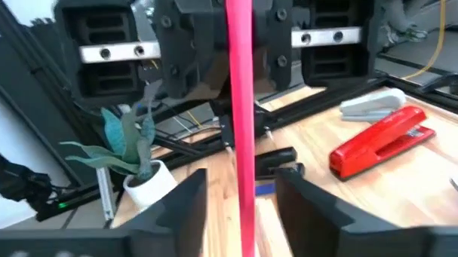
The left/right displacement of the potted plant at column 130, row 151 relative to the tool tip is 183 mm to the left.
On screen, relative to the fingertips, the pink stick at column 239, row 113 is higher.
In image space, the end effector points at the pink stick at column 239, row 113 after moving up.
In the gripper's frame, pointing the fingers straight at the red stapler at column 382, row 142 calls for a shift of 248 mm to the right and 90 mm down.
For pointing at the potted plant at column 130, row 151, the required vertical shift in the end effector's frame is down.
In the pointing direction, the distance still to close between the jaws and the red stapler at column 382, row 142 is 265 mm.
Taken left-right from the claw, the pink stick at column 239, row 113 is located 4 mm to the left.
